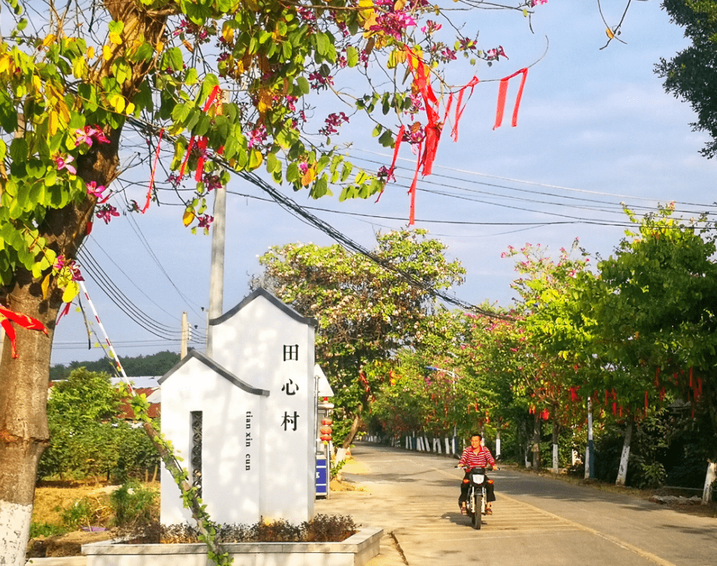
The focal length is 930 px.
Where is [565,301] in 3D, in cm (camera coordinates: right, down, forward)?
(646, 59, 2900)

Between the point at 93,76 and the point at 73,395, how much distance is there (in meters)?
28.9

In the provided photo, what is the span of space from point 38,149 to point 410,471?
37.2 meters

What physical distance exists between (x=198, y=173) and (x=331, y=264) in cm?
2925

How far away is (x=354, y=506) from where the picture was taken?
886 inches

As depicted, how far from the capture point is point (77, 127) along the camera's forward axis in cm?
532

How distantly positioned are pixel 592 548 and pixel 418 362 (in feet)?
171

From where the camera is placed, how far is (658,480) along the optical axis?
93.6ft

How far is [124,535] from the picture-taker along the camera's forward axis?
13.2 meters

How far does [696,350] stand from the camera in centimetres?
1927

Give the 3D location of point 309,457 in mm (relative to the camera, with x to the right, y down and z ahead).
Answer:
(-764, 2699, 14393)

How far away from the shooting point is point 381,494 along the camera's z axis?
86.6 ft

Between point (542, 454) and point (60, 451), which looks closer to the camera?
point (60, 451)

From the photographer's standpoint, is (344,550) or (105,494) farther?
(105,494)

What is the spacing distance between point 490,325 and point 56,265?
41929 millimetres

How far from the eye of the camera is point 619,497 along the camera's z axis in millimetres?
25238

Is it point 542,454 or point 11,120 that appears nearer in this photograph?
point 11,120

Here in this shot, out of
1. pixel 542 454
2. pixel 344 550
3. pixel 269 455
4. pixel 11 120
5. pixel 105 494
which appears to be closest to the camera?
pixel 11 120

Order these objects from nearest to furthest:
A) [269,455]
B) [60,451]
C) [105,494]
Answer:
[269,455]
[105,494]
[60,451]

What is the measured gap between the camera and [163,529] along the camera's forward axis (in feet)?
42.3

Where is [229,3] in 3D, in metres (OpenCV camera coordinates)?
(-0.74, -1.60, 5.34)

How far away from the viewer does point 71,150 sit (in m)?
5.42

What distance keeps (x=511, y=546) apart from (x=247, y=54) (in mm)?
10016
